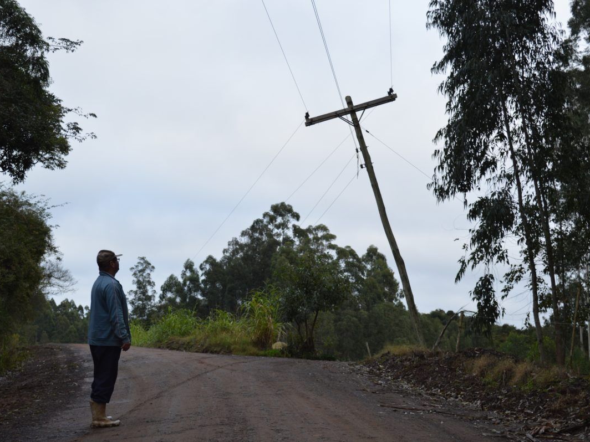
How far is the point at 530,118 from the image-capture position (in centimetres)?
1395

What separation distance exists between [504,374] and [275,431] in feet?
17.2

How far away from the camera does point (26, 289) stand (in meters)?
22.1

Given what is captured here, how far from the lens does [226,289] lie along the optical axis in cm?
4257

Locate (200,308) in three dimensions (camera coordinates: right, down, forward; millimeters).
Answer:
(-7034, 6540, 43523)

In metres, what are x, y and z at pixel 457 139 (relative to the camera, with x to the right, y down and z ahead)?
(4.00, -2.01, 14.41)

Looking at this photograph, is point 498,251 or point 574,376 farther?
point 498,251

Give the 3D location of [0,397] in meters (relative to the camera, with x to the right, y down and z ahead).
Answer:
(-4.58, 2.75, 9.10)

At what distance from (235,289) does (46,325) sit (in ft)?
157

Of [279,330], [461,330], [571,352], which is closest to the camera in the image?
[571,352]

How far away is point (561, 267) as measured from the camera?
570 inches

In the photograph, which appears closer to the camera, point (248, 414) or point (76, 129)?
point (248, 414)

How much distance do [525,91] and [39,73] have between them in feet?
38.1

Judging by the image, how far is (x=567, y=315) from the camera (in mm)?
15432

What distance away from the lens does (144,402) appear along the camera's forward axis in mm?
7657

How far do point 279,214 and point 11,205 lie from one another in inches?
990

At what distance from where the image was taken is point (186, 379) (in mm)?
9958

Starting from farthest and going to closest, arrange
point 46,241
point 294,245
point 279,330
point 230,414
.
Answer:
1. point 294,245
2. point 46,241
3. point 279,330
4. point 230,414

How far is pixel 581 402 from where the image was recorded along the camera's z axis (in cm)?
736

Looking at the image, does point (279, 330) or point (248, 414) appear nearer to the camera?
point (248, 414)

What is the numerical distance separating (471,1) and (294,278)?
32.1ft

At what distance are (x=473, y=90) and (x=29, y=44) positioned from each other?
34.3 feet

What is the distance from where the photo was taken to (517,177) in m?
14.1
